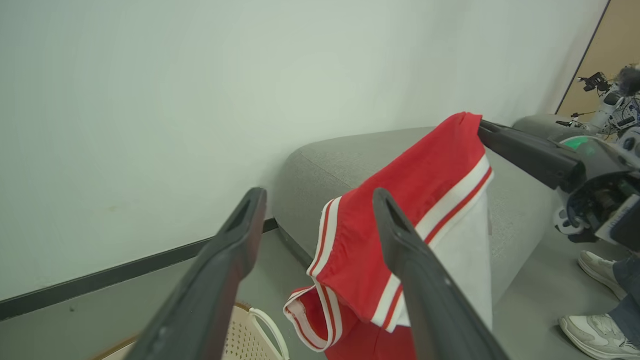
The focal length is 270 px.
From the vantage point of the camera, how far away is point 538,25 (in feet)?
4.746

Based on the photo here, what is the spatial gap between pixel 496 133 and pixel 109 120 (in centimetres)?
59.6

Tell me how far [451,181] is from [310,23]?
1.959 ft

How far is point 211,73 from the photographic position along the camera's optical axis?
555 millimetres

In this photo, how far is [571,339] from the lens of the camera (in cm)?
68.3

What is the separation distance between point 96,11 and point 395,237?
56.9 centimetres

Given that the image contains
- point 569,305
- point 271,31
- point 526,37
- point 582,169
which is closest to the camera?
point 582,169

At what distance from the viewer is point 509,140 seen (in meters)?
0.202

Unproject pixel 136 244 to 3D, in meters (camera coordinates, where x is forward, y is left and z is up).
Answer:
(0.613, 0.436, -0.154)

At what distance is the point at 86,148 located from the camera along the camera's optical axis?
47.1 cm

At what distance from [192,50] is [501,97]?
1.783 meters

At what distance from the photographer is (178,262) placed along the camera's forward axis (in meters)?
0.696

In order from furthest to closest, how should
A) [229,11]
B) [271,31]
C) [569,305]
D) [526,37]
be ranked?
[526,37] → [569,305] → [271,31] → [229,11]

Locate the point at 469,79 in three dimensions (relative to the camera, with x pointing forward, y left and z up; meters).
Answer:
(1.290, -0.727, 0.490)

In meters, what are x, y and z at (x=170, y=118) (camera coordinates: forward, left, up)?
(0.543, 0.308, 0.127)

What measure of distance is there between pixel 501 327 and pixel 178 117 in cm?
98.7

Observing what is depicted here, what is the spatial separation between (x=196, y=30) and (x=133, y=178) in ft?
1.074

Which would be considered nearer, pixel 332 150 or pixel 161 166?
pixel 161 166

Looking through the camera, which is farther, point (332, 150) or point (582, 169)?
point (332, 150)

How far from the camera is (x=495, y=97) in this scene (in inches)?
62.39

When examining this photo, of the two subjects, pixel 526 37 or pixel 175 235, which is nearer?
pixel 175 235

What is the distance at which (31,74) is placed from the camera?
1.253 ft

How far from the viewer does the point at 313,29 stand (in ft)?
2.144
